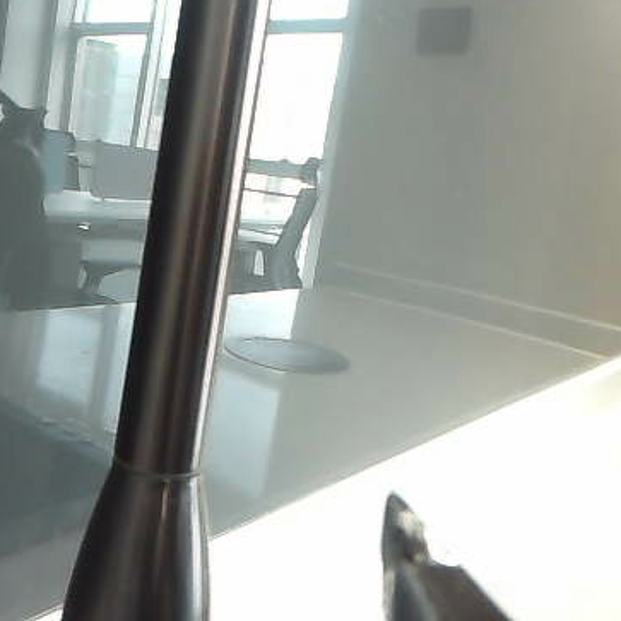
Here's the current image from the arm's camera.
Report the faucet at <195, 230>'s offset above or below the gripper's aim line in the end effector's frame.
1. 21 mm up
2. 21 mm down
2.
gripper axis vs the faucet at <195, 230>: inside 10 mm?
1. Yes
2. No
2.
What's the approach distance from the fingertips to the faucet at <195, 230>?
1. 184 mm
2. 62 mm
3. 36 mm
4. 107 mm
4.
